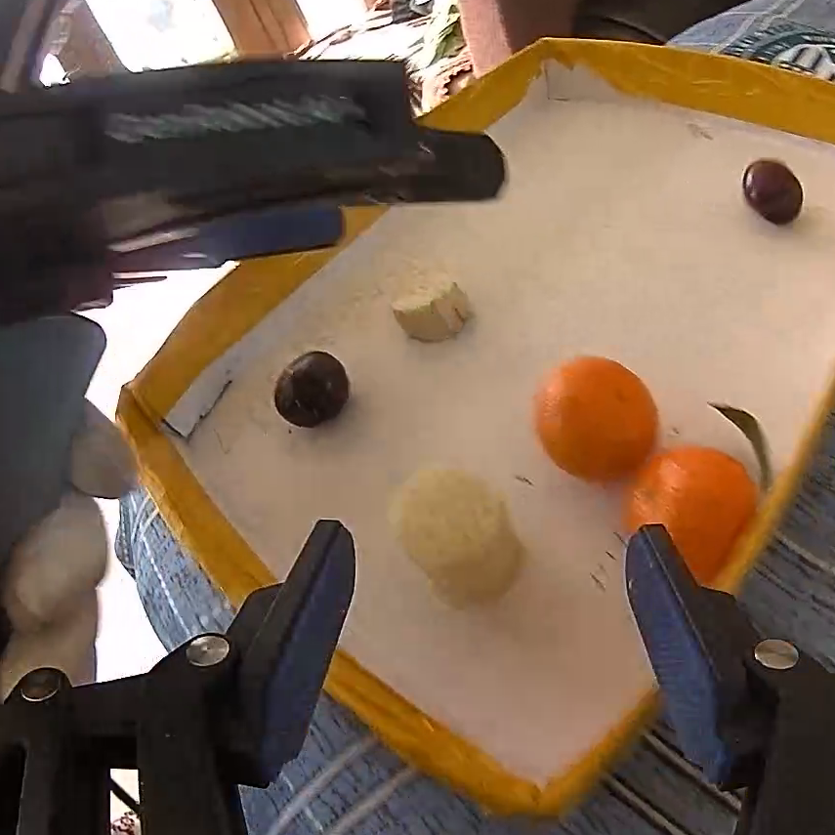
What distance is the pale round cane chunk seen at (449, 517) from the camera at, in metres? Reply in plain English.
Answer: Along the camera's viewing axis, the pale round cane chunk seen at (449, 517) is 0.151 metres out.
What's the range from the camera to the orange seen at (596, 420), in metres? Reply in plain English.
Answer: From the viewpoint of this photo, the orange seen at (596, 420) is 0.163 metres away.
what depth is the yellow-rimmed tray seen at (623, 243) at
Give it in metres. Reply in plain English.
Answer: The distance between the lens and the yellow-rimmed tray seen at (623, 243) is 0.247 metres.
In this image, is the pale round cane chunk seen at (449, 517) narrower than 0.01 metres?
Answer: No
